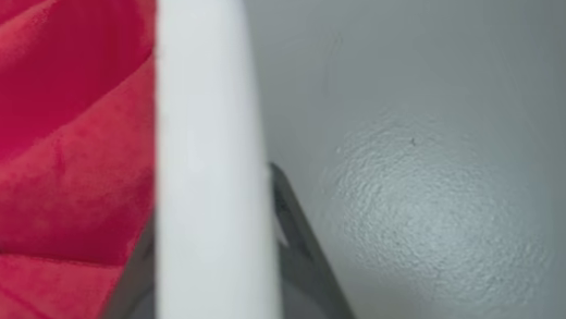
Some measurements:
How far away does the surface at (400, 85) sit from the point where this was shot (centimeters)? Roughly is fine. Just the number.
28
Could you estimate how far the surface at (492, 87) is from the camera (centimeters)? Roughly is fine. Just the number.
27
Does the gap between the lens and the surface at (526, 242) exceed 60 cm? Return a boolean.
false
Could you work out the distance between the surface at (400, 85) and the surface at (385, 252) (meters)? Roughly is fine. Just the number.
0.08
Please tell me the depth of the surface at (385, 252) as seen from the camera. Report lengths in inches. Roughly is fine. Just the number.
11
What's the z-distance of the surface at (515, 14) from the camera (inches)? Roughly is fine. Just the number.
11
